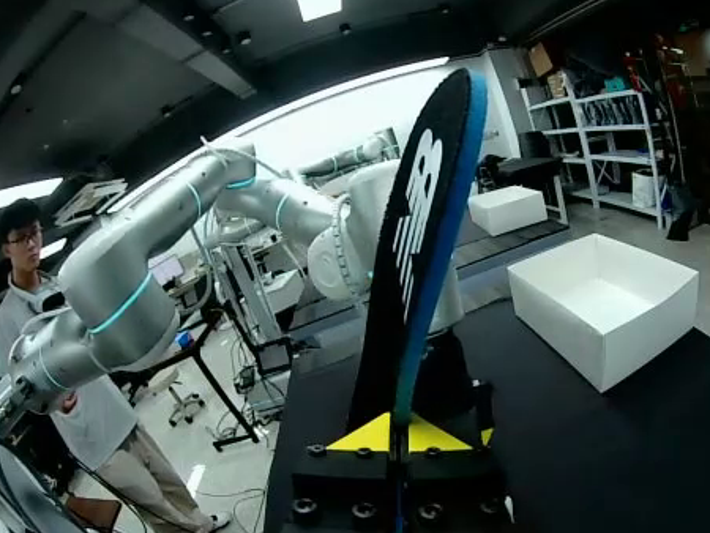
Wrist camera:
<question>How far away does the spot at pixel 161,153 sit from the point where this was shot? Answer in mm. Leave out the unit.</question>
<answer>4461</answer>
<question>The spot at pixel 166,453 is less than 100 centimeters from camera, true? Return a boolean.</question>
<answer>False</answer>
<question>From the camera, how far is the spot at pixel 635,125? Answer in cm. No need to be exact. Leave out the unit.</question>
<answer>211</answer>
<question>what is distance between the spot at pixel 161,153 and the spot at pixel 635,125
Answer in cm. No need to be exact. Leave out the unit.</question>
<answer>620</answer>
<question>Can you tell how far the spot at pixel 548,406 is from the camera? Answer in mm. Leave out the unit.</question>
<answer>487</answer>
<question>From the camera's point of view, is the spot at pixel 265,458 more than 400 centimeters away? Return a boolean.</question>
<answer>False</answer>
